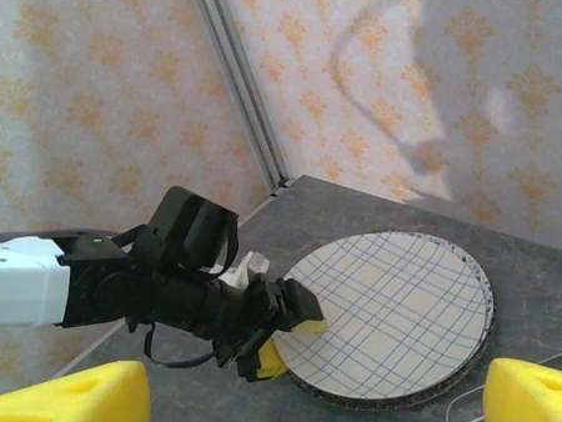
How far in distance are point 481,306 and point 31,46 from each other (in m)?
0.65

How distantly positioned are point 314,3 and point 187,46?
0.776ft

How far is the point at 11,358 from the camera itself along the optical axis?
0.74 m

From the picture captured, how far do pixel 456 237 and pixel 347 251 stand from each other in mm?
156

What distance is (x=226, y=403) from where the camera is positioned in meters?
0.59

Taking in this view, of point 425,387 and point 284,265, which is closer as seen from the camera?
point 425,387

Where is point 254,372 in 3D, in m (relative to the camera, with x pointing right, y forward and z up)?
(-0.028, 0.525, -0.172)

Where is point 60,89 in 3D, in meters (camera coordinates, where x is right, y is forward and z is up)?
(-0.301, 0.685, 0.168)

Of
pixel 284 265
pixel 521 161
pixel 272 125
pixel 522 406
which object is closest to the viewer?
pixel 522 406

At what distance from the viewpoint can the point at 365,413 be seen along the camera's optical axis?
0.52 m

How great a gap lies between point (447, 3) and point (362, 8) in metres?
0.12

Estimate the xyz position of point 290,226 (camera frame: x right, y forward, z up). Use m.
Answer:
(0.017, 0.817, -0.026)

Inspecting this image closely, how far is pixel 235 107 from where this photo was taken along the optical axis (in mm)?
884

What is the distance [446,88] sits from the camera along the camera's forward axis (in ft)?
1.92

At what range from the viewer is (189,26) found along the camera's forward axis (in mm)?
783

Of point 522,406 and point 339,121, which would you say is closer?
point 522,406

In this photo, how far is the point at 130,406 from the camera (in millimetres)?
87

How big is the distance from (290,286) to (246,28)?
468 mm

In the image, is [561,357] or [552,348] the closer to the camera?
[561,357]

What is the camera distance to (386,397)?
1.616ft

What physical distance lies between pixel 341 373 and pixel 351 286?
0.422ft

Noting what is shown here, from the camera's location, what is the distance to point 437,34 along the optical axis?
551 millimetres

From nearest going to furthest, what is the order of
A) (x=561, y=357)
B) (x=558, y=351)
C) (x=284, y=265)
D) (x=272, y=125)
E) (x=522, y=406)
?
(x=522, y=406) < (x=561, y=357) < (x=558, y=351) < (x=284, y=265) < (x=272, y=125)
